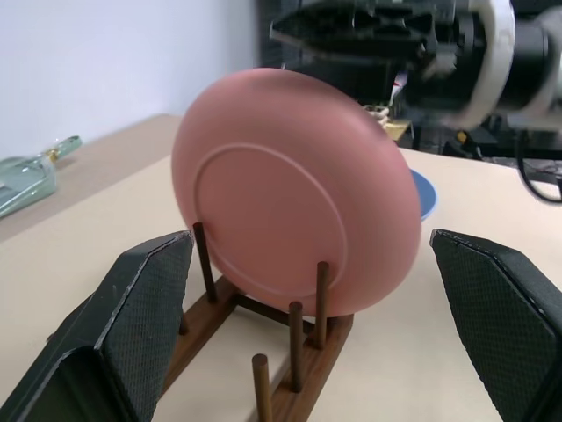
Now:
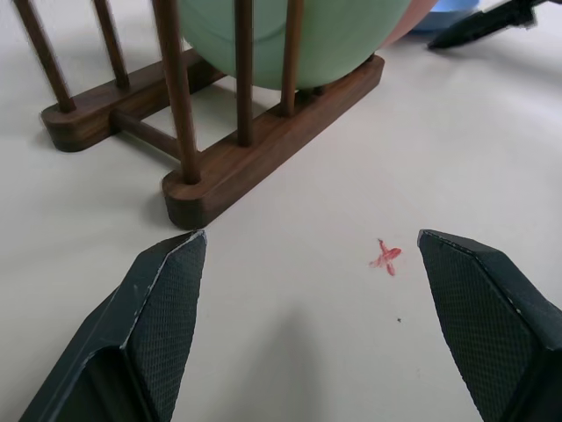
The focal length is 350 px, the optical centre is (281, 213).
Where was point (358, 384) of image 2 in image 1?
out of view
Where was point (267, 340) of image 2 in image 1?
out of view
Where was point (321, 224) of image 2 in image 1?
out of view
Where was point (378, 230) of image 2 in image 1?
out of view
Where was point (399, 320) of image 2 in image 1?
out of view
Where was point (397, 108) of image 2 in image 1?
[374, 370]
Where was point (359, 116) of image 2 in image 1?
[337, 393]
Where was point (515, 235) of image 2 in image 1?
out of view
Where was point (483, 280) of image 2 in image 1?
on the gripper
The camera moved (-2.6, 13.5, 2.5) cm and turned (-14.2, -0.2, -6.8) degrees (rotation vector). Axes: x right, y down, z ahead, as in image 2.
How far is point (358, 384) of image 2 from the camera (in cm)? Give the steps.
Same point in image 1: out of view, so can't triangulate
Depth ≈ 11.8 cm
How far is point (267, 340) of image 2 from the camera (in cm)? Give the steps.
Same point in image 1: out of view, so can't triangulate
Depth ≈ 12.6 cm
